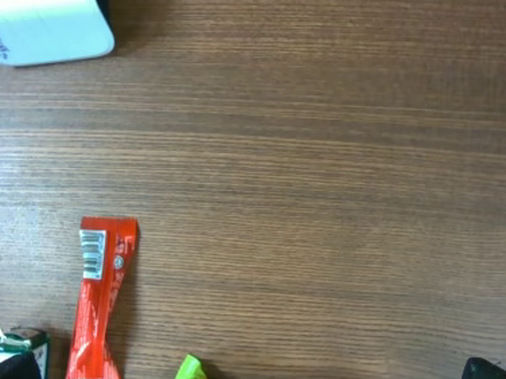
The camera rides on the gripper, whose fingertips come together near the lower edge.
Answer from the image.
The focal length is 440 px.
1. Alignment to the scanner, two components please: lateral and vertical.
Left 12.7 centimetres; up 7.4 centimetres.
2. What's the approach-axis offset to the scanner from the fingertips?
19.5 centimetres.
